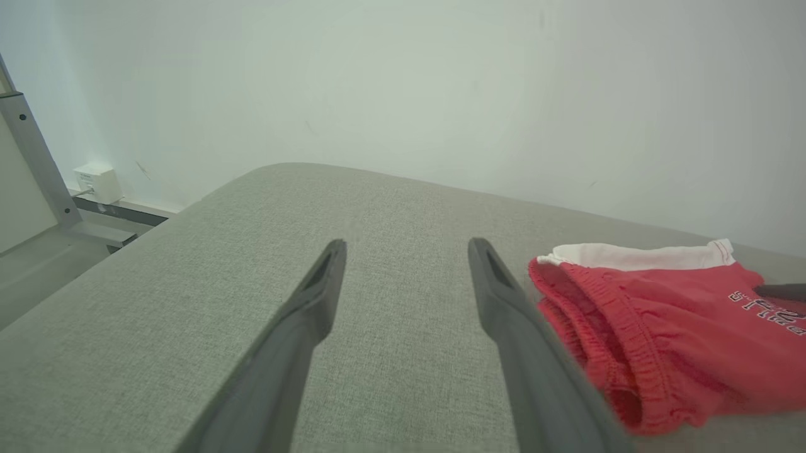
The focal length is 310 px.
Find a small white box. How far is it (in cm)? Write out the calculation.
Location: (97, 182)
Opposite edges: (91, 163), (106, 204)
Size in the image = sqrt((106 - 91)**2 + (204 - 163)**2) = 44 px
True size ~ 11.3 cm
Depth = focal length * true size / size in the image = 310 * 11.3 / 44 = 79.6 cm
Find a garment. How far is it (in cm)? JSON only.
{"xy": [667, 314], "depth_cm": 18.8}
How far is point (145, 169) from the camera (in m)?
0.765
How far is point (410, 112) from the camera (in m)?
0.589
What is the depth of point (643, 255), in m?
0.287
